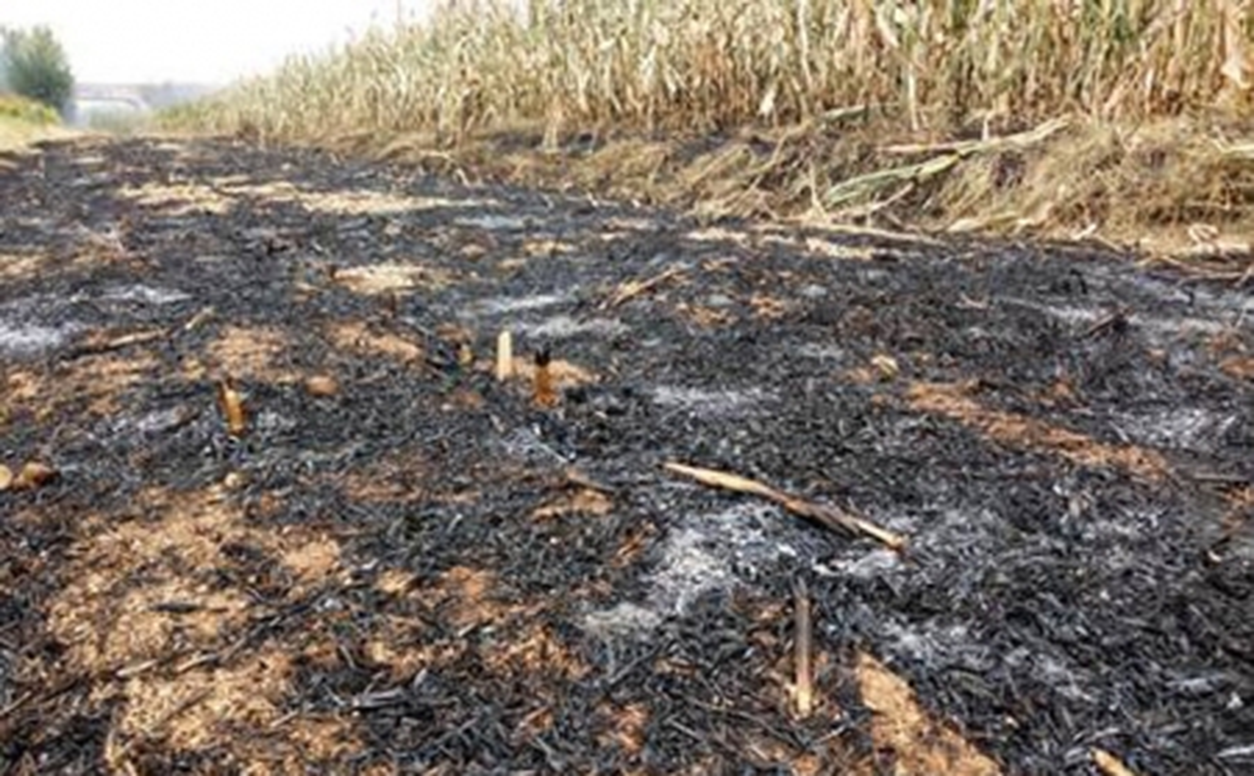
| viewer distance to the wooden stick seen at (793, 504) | 7.6 feet |
